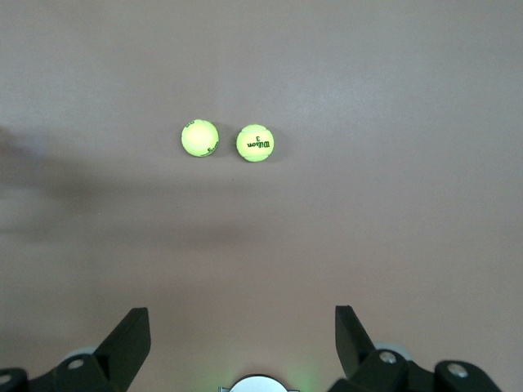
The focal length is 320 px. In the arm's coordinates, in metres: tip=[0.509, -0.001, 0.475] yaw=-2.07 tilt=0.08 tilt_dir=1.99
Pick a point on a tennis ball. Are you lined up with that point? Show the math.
Tennis ball: pixel (255, 140)
Where the gripper would land: (266, 184)
Gap right in the image ≈ -0.017 m
Gap up in the image ≈ 0.086 m
Image right, in the arm's axes = (cos(yaw), sin(yaw)) = (cos(-2.07), sin(-2.07)) = (-0.479, -0.878)
Image up, in the arm's axes = (-sin(yaw), cos(yaw)) = (0.878, -0.479)
Move = gap right × image right + gap up × image up = -0.017 × (-0.479, -0.878) + 0.086 × (0.878, -0.479) = (0.084, -0.026) m
Goal = tip + move = (0.509, -0.001) + (0.084, -0.026) = (0.593, -0.027) m
Length of the move = √(0.084² + (-0.026)²) = 0.088 m
Lined up (within 0.02 m)? 0.088 ≥ 0.02, so no
